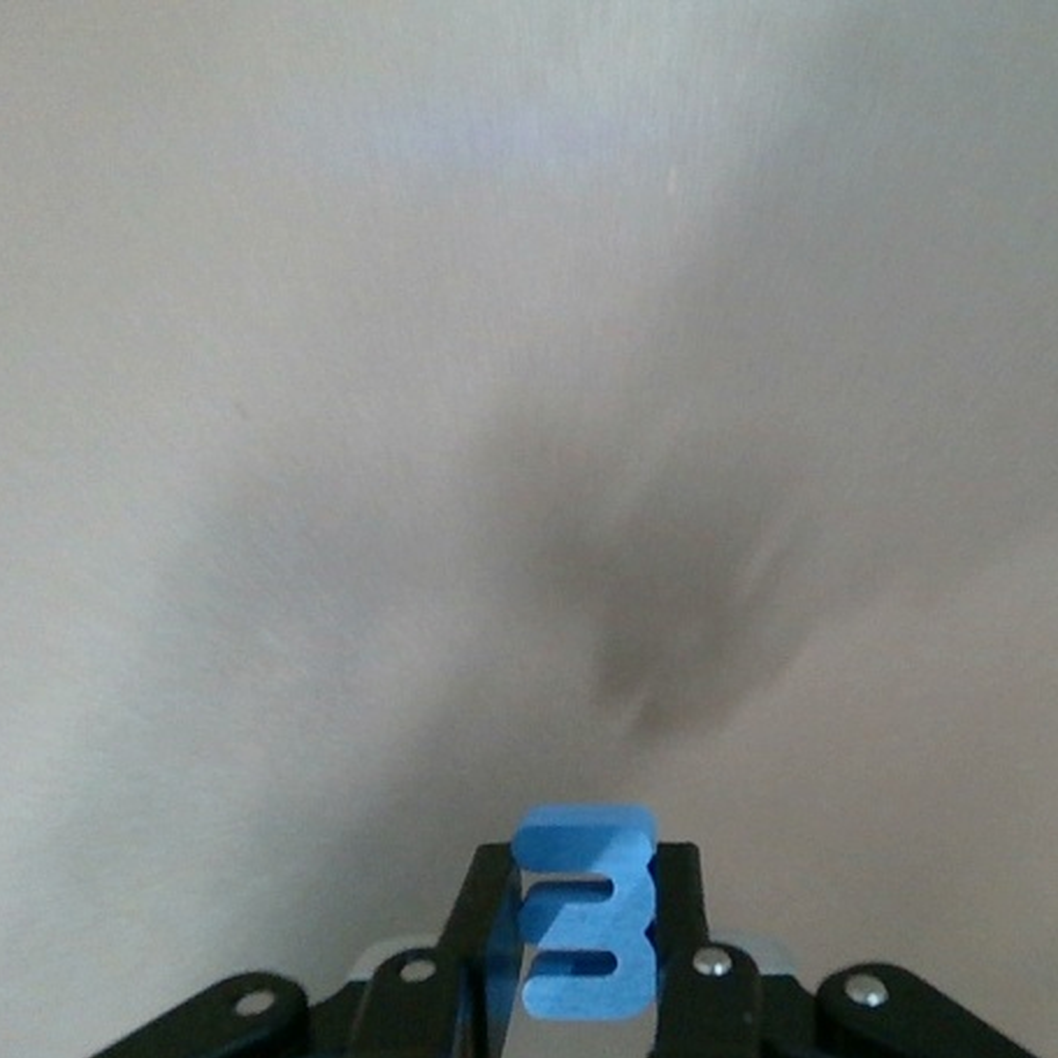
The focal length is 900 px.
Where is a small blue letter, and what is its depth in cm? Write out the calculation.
Position in the image: (585, 917)
Edges: (584, 806), (584, 1019)
Size in pixels = 1019 − 806 = 213 px
Real size ≈ 3.6 cm
Depth = focal length × real size ÷ size in pixels = 900 × 3.6 ÷ 213 = 15.2 cm
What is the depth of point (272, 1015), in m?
0.106
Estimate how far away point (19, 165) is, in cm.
17.0
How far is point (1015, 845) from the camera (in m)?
0.234
